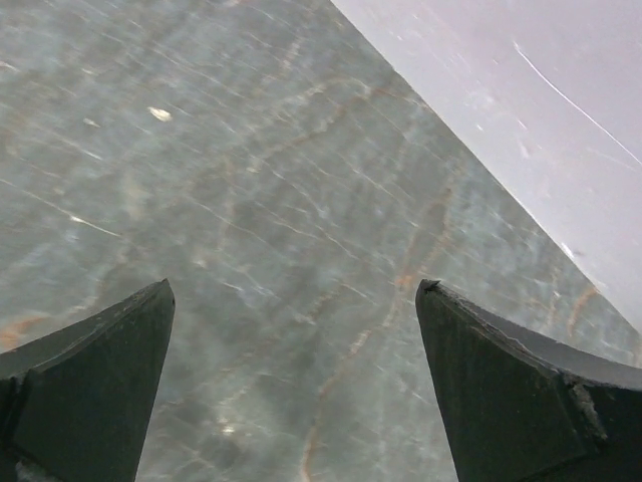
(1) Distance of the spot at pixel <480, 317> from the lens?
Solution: 10.8 cm.
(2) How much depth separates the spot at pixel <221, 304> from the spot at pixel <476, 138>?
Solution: 10.4 cm.
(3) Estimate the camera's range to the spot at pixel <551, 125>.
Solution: 26.7 cm.
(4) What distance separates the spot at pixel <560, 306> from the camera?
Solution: 25.6 cm.
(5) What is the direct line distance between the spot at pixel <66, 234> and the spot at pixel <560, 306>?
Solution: 26.5 cm.
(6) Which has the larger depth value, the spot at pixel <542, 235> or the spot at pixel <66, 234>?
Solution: The spot at pixel <542, 235>.
